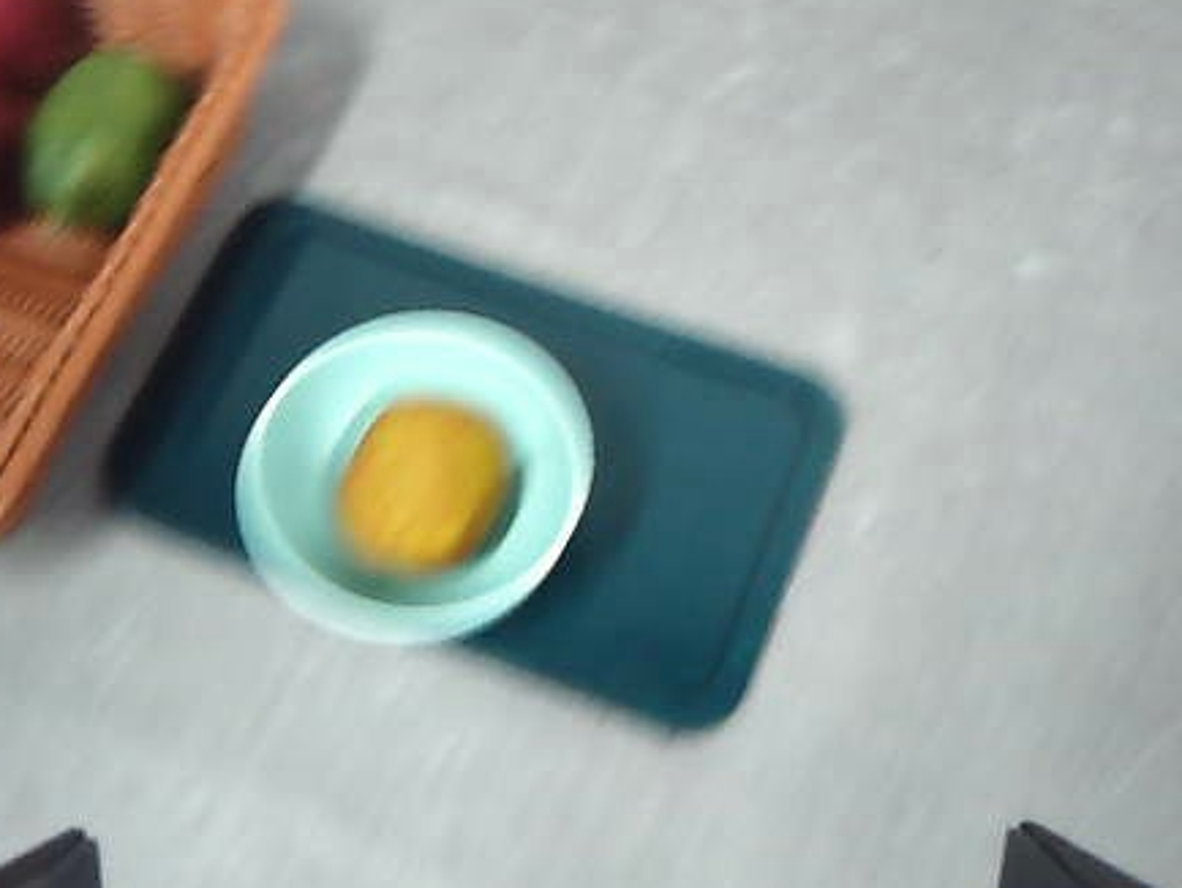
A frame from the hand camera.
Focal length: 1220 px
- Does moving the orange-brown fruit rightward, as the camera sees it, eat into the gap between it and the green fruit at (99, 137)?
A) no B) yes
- A)
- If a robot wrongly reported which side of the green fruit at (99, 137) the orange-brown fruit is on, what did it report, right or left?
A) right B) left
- B)
